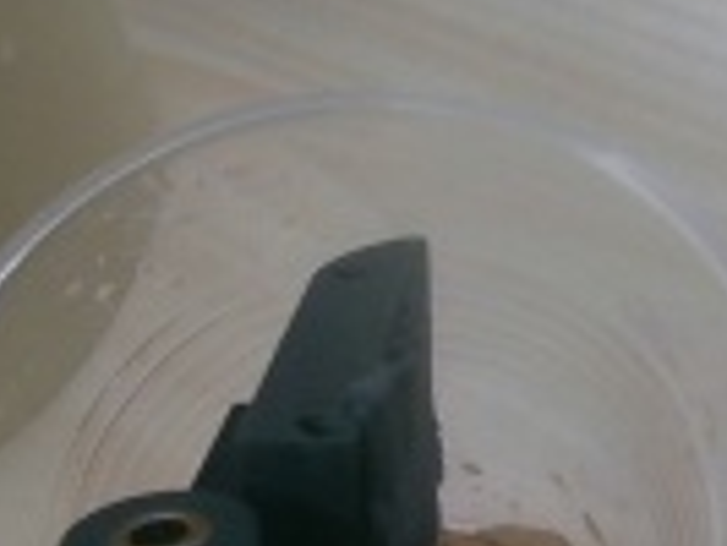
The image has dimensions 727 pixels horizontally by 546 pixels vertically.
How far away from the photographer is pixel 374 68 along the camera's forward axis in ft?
0.77

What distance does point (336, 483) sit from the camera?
0.241 feet

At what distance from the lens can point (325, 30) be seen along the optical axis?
0.24 m

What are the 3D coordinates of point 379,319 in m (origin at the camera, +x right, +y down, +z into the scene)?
(0.001, 0.003, 0.089)

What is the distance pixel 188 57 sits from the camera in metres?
0.24

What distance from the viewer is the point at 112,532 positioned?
2.79 inches

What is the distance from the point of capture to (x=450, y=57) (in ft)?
0.77

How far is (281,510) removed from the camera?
7.4 cm

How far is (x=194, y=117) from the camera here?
9.33 inches

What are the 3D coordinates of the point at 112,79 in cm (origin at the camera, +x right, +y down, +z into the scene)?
(-4.1, -3.3, 20.6)

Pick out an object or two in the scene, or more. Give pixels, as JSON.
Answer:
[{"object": "clear plastic cup", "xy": [609, 384]}]
